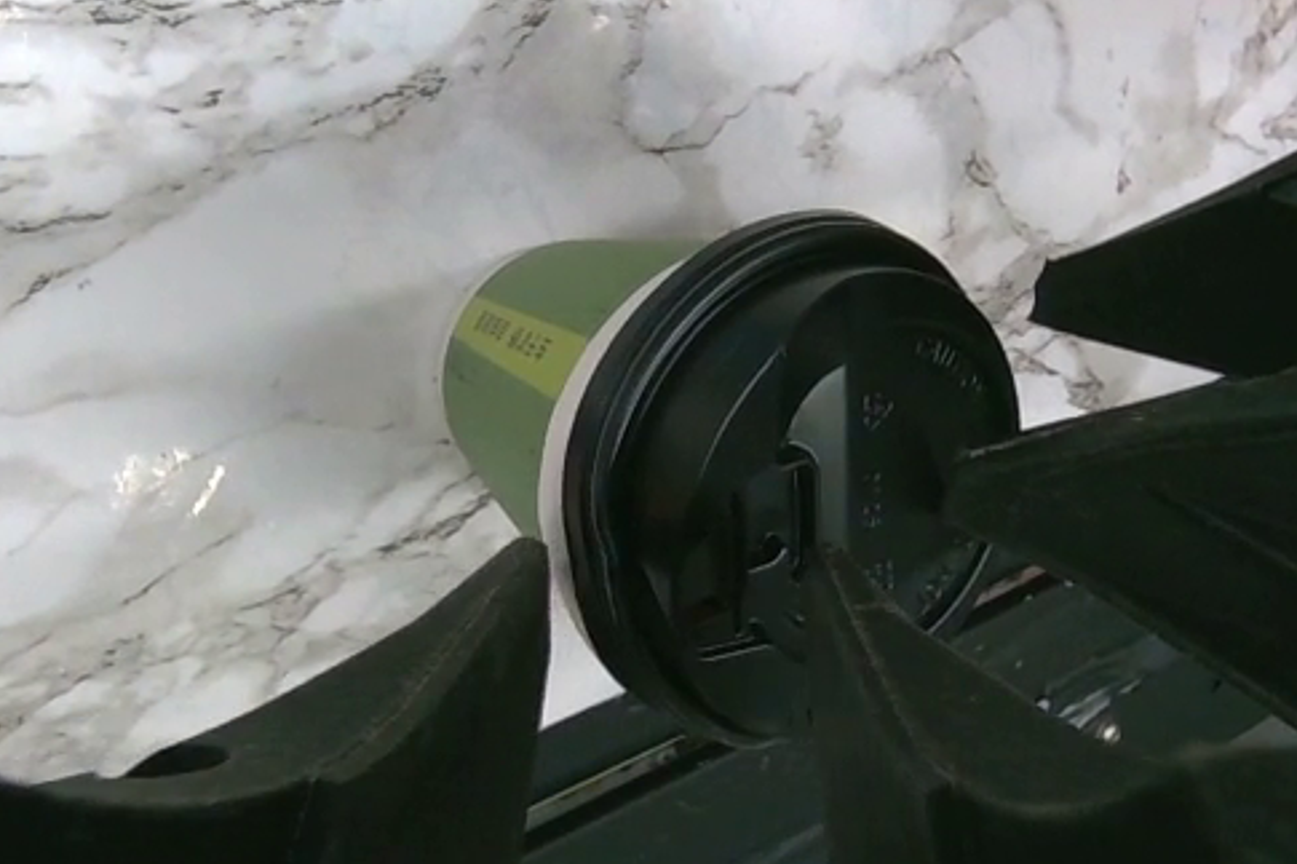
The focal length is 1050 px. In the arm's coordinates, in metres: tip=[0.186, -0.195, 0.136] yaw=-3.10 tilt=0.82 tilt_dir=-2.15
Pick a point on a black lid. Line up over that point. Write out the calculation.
Black lid: pixel (787, 405)
Spot straight below the gripper: (660, 552)
Gap right in the image ≈ 0.021 m
Gap up in the image ≈ 0.019 m
Image right, in the arm's axes = (cos(yaw), sin(yaw)) = (cos(-3.10), sin(-3.10)) = (-0.999, -0.042)
Image up, in the arm's axes = (-sin(yaw), cos(yaw)) = (0.042, -0.999)
Move = gap right × image right + gap up × image up = 0.021 × (-0.999, -0.042) + 0.019 × (0.042, -0.999) = (-0.020, -0.020) m
Target = tip + move = (0.186, -0.195) + (-0.020, -0.020) = (0.166, -0.215) m
Distance to move = √((-0.020)² + (-0.020)²) = 0.028 m
Lined up already (within 0.02 m)? 0.028 ≥ 0.02, so no
